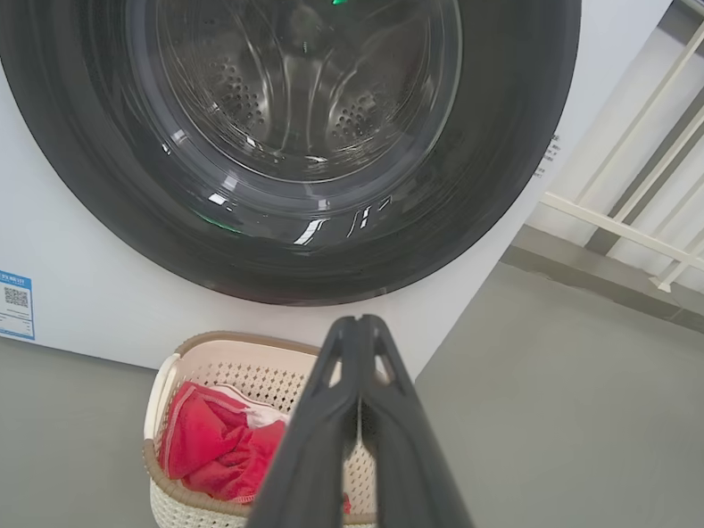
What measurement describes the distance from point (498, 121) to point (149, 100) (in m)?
0.34

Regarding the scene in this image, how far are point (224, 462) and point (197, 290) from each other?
0.21 metres

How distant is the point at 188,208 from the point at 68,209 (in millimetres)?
139

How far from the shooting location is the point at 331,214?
504 mm

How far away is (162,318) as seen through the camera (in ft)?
1.84

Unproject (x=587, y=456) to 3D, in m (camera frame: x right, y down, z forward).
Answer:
(0.484, 0.396, 0.855)

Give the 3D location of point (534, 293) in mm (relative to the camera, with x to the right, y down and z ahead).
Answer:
(598, 102, 1408)

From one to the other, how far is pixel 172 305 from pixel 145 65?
0.904ft

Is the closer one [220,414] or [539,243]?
[220,414]

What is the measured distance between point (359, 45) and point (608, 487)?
892mm

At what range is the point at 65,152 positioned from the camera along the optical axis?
0.41m

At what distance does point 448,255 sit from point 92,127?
371 millimetres

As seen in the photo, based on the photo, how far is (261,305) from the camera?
556mm

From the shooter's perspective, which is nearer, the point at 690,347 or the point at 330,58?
the point at 330,58

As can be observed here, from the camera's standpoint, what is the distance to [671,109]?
159.6 centimetres

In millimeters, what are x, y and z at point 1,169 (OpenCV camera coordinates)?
(-357, -96, 444)

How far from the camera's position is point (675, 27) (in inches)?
53.78

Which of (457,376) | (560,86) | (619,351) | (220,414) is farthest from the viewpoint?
(619,351)

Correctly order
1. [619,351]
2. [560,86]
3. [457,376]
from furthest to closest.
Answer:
1. [619,351]
2. [457,376]
3. [560,86]

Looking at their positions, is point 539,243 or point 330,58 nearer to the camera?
point 330,58

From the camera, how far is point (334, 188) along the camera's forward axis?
0.51 meters

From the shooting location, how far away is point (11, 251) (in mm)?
496

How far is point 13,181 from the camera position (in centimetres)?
45.2
